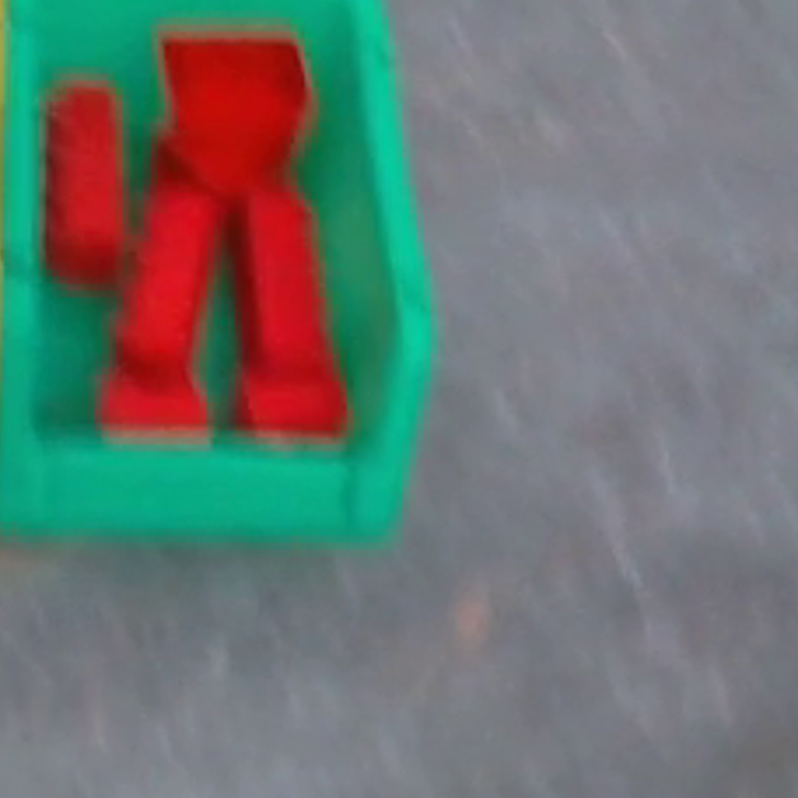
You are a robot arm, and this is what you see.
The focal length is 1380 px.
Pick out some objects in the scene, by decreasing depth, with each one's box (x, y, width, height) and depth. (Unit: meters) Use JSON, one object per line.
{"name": "red toy block", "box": [161, 32, 151, 160], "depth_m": 0.445}
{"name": "red toy block", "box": [46, 80, 80, 210], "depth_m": 0.443}
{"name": "red toy block", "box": [234, 186, 98, 188], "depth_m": 0.442}
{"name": "red toy block", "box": [112, 186, 116, 188], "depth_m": 0.430}
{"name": "red toy block", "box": [234, 368, 116, 73], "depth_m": 0.422}
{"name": "red toy block", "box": [98, 364, 112, 74], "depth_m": 0.411}

